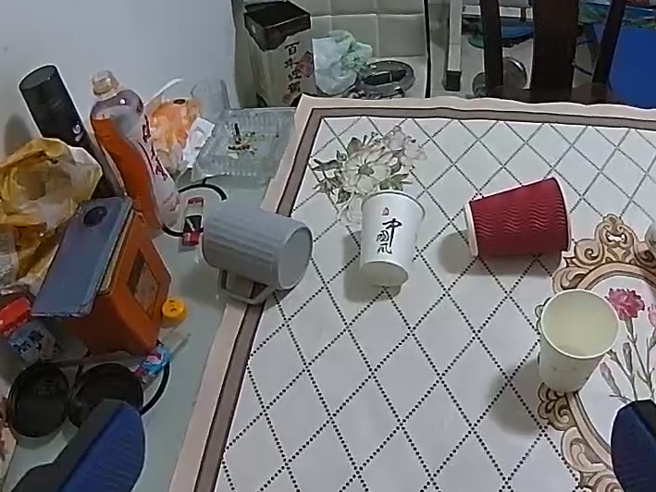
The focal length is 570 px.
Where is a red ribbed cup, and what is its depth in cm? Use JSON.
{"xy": [521, 221], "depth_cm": 59.9}
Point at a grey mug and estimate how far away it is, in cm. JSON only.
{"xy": [259, 250], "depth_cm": 59.5}
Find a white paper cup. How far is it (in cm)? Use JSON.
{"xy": [393, 216], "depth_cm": 62.1}
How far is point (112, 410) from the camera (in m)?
0.099
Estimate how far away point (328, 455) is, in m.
0.506
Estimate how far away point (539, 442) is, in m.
0.496
